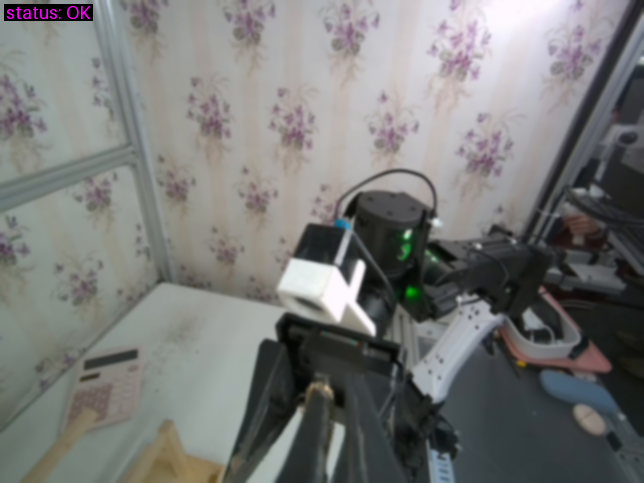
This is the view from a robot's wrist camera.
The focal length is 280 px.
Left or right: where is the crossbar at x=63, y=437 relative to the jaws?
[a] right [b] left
[b]
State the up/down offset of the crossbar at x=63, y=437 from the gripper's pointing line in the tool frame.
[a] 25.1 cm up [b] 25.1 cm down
[b]
